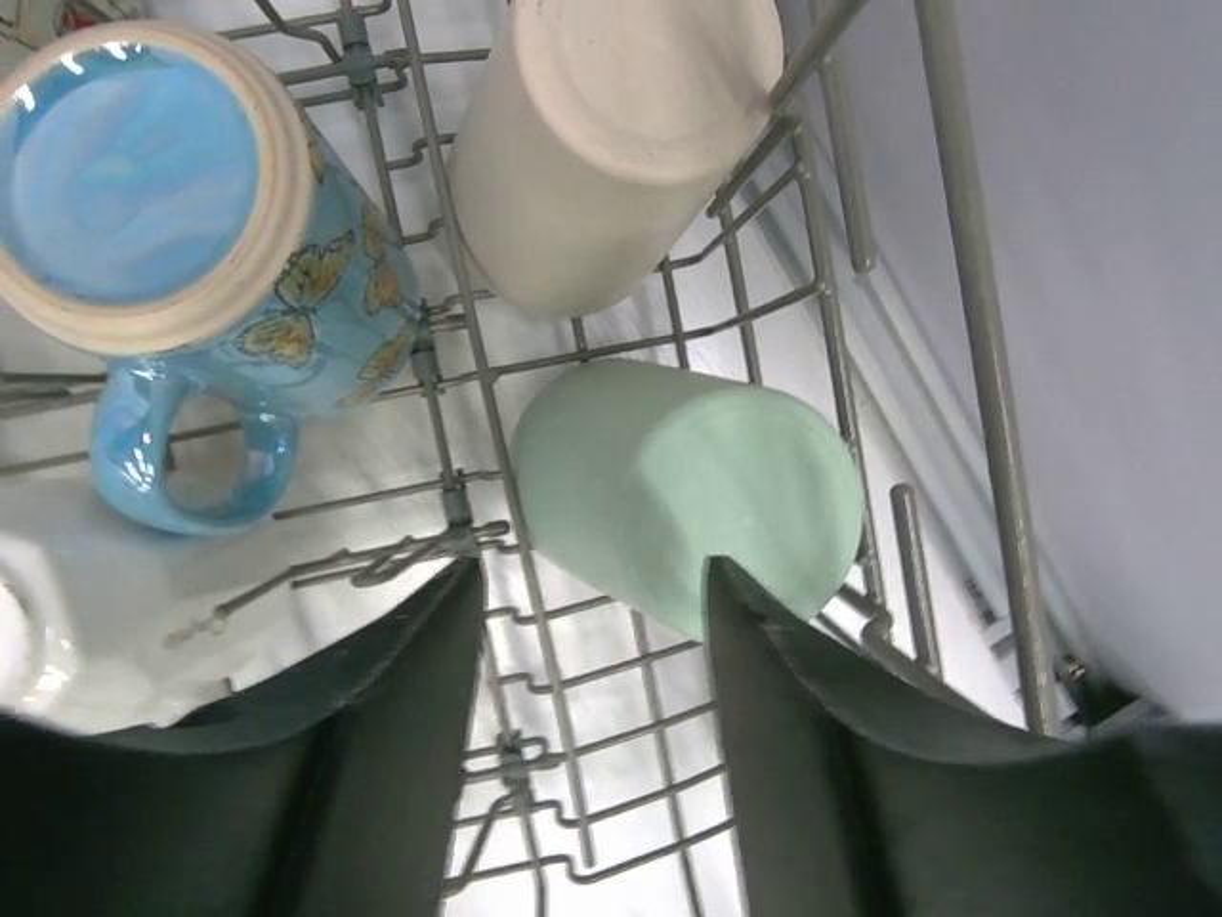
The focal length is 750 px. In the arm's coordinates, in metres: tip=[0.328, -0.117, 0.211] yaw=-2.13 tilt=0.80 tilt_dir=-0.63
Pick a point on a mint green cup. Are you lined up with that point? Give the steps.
Mint green cup: pixel (655, 469)
Going straight down, the gripper lands at: (579, 519)
Offset right in the picture ≈ 0.016 m
Offset up in the picture ≈ 0.017 m
Picture right, in the arm's axes = (cos(yaw), sin(yaw)) = (cos(-2.13), sin(-2.13)) = (-0.531, -0.848)
Picture up, in the arm's axes = (-sin(yaw), cos(yaw)) = (0.848, -0.531)
Move = offset right × picture right + offset up × picture up = 0.016 × (-0.531, -0.848) + 0.017 × (0.848, -0.531) = (0.006, -0.023) m
Goal = tip + move = (0.328, -0.117) + (0.006, -0.023) = (0.334, -0.140) m
Length of the move = √(0.006² + (-0.023)²) = 0.024 m
Lined up (within 0.02 m)? 0.024 ≥ 0.02, so no
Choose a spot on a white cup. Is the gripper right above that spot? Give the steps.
White cup: pixel (613, 113)
Going straight down, the gripper lands at: (579, 519)
Offset right in the picture ≈ 0.006 m
Offset up in the picture ≈ 0.098 m
Picture right, in the arm's axes = (cos(yaw), sin(yaw)) = (cos(-2.13), sin(-2.13)) = (-0.531, -0.848)
Picture up, in the arm's axes = (-sin(yaw), cos(yaw)) = (0.848, -0.531)
Move = offset right × picture right + offset up × picture up = 0.006 × (-0.531, -0.848) + 0.098 × (0.848, -0.531) = (0.080, -0.057) m
Goal = tip + move = (0.328, -0.117) + (0.080, -0.057) = (0.408, -0.174) m
Length of the move = √(0.080² + (-0.057)²) = 0.098 m
Lined up (within 0.02 m)? 0.098 ≥ 0.02, so no
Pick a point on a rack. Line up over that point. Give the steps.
Rack: pixel (527, 774)
Going straight down, the gripper lands at: (579, 519)
Offset right in the picture ≈ -0.019 m
Offset up in the picture ≈ -0.137 m
Picture right, in the arm's axes = (cos(yaw), sin(yaw)) = (cos(-2.13), sin(-2.13)) = (-0.531, -0.848)
Picture up, in the arm's axes = (-sin(yaw), cos(yaw)) = (0.848, -0.531)
Move = offset right × picture right + offset up × picture up = -0.019 × (-0.531, -0.848) + (-0.137) × (0.848, -0.531) = (-0.106, 0.089) m
Goal = tip + move = (0.328, -0.117) + (-0.106, 0.089) = (0.222, -0.028) m
Length of the move = √((-0.106)² + 0.089²) = 0.138 m
Lined up to begin with (within 0.02 m)? 0.138 ≥ 0.02, so no
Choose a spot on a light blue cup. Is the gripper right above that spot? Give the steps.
Light blue cup: pixel (193, 239)
Going straight down, the gripper lands at: (579, 519)
Offset right in the picture ≈ -0.096 m
Offset up in the picture ≈ 0.073 m
Picture right, in the arm's axes = (cos(yaw), sin(yaw)) = (cos(-2.13), sin(-2.13)) = (-0.531, -0.848)
Picture up, in the arm's axes = (-sin(yaw), cos(yaw)) = (0.848, -0.531)
Move = offset right × picture right + offset up × picture up = -0.096 × (-0.531, -0.848) + 0.073 × (0.848, -0.531) = (0.113, 0.043) m
Goal = tip + move = (0.328, -0.117) + (0.113, 0.043) = (0.441, -0.074) m
Length of the move = √(0.113² + 0.043²) = 0.121 m
Lined up (within 0.02 m)? 0.121 ≥ 0.02, so no
